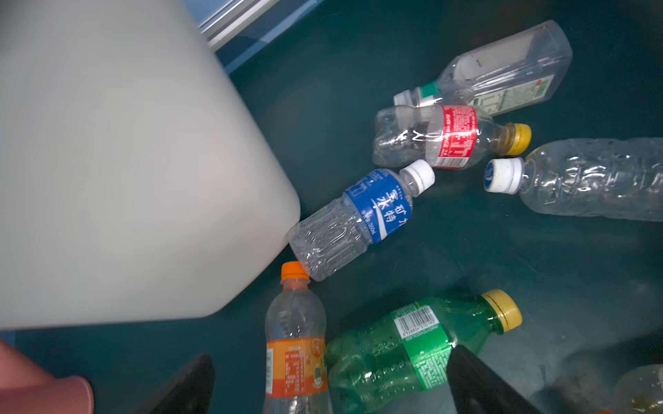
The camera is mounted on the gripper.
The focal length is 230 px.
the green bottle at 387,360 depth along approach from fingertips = 5.8 cm
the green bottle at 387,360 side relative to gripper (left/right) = Right
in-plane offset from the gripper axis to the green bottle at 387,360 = 5.0 cm right / 8.0 cm down
